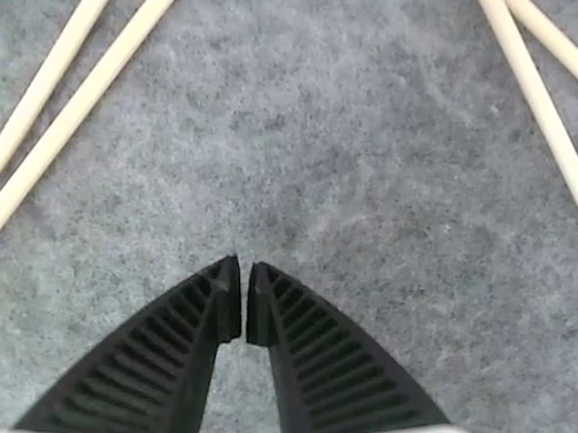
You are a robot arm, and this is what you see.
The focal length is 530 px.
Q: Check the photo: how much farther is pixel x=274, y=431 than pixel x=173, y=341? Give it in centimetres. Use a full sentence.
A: The depth of pixel x=274, y=431 minus the depth of pixel x=173, y=341 comes out to 5.2cm.
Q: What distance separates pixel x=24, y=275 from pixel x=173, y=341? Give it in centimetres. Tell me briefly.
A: The 3D distance between pixel x=24, y=275 and pixel x=173, y=341 comes to 6.9cm.
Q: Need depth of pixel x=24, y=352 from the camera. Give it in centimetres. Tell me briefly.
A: The camera sees pixel x=24, y=352 at a depth of 14.8cm.
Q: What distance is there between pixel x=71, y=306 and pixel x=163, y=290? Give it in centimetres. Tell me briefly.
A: The distance separating pixel x=71, y=306 and pixel x=163, y=290 is roughly 2.6cm.
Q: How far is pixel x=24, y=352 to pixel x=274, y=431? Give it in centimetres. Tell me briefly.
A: Measured point to point, pixel x=24, y=352 and pixel x=274, y=431 are 7.3cm apart.
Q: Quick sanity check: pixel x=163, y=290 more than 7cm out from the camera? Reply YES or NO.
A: YES
